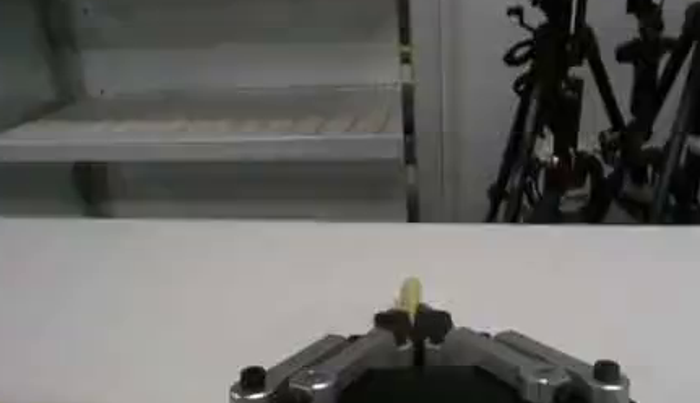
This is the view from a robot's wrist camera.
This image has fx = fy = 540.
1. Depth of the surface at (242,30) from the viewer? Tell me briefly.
In camera coordinates, the surface at (242,30) has a depth of 127.9 cm.
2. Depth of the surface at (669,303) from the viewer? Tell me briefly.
In camera coordinates, the surface at (669,303) has a depth of 32.8 cm.
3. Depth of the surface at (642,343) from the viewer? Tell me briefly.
In camera coordinates, the surface at (642,343) has a depth of 29.7 cm.
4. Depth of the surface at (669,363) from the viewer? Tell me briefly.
In camera coordinates, the surface at (669,363) has a depth of 28.1 cm.
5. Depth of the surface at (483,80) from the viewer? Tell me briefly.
In camera coordinates, the surface at (483,80) has a depth of 132.4 cm.
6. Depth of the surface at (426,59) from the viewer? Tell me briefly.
In camera coordinates, the surface at (426,59) has a depth of 116.5 cm.
